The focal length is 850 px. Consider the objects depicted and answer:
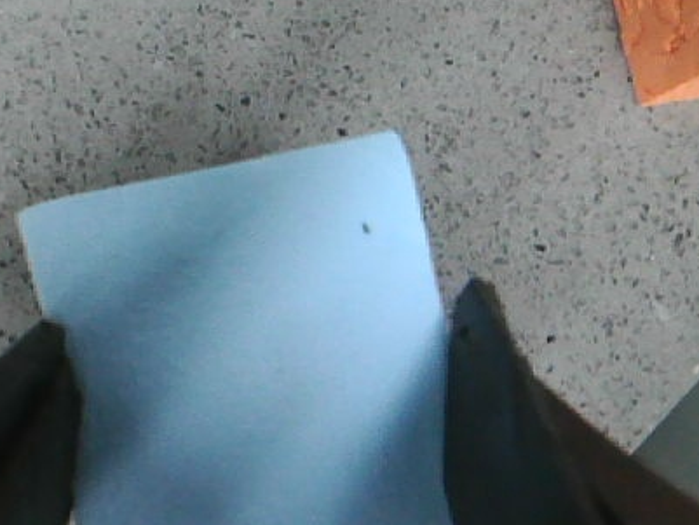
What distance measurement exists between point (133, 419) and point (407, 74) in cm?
16.6

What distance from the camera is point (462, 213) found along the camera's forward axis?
0.254m

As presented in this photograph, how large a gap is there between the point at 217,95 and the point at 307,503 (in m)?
0.152

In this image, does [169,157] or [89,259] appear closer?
[89,259]

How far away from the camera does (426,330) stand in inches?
4.87

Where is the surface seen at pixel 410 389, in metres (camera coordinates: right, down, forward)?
(0.008, 0.018, 0.123)

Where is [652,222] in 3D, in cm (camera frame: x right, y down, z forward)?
(9.0, -1.2, 26.4)

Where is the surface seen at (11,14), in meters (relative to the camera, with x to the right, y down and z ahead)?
(-0.097, -0.071, 0.236)

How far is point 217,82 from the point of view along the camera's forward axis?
24.4 cm

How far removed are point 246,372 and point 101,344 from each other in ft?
0.066

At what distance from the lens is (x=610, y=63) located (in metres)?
0.267

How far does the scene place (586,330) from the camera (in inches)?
10.11

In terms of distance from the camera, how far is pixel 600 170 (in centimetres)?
26.3

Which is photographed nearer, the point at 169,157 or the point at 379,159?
the point at 379,159

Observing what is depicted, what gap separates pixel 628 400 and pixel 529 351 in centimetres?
3.2

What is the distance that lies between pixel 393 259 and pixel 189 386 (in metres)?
0.034

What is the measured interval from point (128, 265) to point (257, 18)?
151 mm

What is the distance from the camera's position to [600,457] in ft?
0.292

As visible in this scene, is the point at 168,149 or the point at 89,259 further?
the point at 168,149

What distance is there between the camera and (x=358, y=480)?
0.121m

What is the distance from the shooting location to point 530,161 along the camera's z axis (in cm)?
25.9
